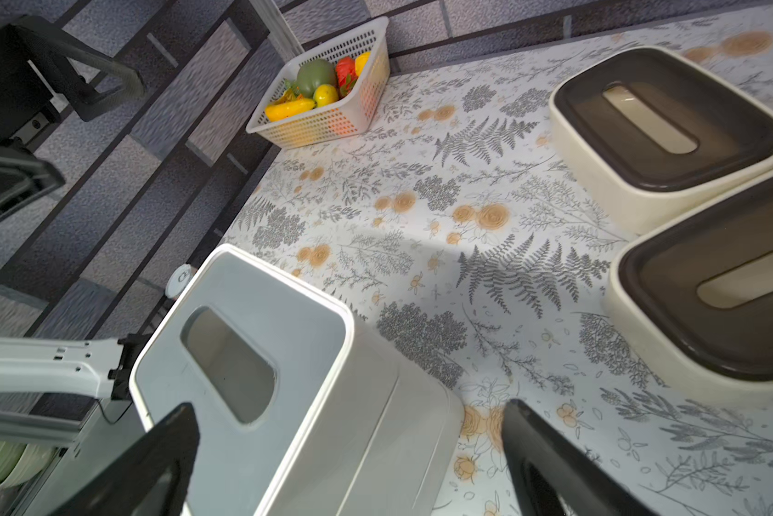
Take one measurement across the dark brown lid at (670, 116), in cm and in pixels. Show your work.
True span ≈ 13.0 cm
Opposite edges: (627, 181), (700, 72)
Apparent span = √((700 − 627)² + (181 − 72)²) = 131 px
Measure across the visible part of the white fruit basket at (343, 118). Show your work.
True span ≈ 37.4 cm
Opposite edges: (247, 132), (389, 66)
Apparent span = √((389 − 247)² + (132 − 66)²) = 157 px
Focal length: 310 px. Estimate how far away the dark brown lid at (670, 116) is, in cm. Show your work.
Distance = focal length × true span / apparent span = 310 × 13.0 / 131 = 30.8 cm
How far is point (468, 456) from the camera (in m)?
0.303
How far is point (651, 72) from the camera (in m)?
0.325
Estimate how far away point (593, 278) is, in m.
0.323
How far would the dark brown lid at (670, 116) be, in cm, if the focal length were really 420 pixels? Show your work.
Distance = focal length × true span / apparent span = 420 × 13.0 / 131 = 41.7 cm
